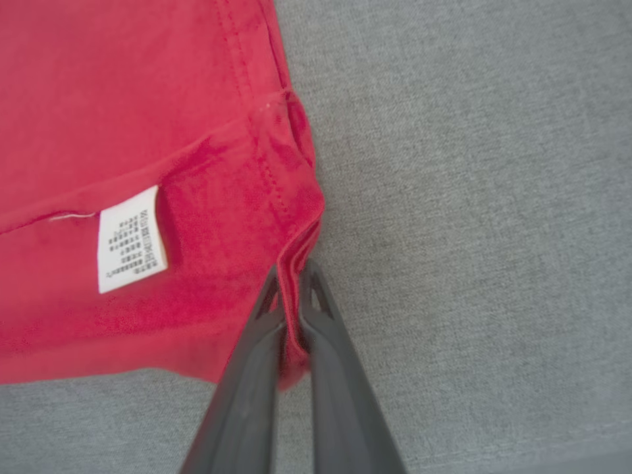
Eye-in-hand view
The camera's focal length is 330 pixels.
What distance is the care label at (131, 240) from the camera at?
Approximately 4.5 inches
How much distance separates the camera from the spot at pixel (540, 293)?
Approximately 4.3 inches
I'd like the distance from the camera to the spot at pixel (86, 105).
Approximately 5.4 inches
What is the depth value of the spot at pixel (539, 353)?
Approximately 4.3 inches
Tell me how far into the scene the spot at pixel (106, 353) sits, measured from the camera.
Approximately 5.0 inches
